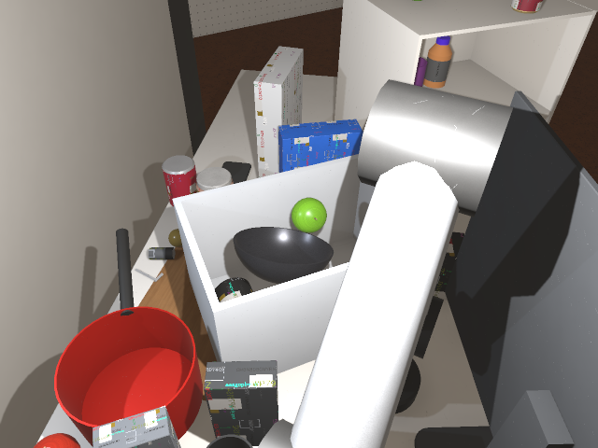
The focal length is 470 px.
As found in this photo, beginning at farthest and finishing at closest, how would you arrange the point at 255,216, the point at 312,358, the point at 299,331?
the point at 255,216, the point at 312,358, the point at 299,331

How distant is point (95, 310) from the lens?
132.5cm

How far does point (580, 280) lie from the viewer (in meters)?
0.439

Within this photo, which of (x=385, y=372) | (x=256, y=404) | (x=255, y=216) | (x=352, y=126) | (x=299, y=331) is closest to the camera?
(x=385, y=372)

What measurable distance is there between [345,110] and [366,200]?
0.996 ft

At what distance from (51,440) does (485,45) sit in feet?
4.048

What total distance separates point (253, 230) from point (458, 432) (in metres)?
0.474

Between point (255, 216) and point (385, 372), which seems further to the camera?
point (255, 216)

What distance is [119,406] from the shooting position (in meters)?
0.754

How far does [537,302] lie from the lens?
0.514 meters

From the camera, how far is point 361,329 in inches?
12.94

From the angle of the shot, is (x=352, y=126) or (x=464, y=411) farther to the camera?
(x=352, y=126)

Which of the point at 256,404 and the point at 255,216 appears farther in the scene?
the point at 255,216

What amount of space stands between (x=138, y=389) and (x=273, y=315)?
11.04 inches

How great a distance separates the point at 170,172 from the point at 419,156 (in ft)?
2.625

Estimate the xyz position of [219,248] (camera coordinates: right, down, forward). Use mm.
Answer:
(-155, 48, 909)

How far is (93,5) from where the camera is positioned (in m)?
1.155

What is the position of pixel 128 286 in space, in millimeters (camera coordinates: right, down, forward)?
(-287, 105, 788)

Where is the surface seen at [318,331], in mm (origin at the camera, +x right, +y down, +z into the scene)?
(32, 178, 770)

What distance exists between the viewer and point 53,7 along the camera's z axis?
100.8 centimetres

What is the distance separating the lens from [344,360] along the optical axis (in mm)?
328

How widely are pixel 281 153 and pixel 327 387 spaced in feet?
2.356

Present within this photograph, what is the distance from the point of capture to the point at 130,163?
143.7cm
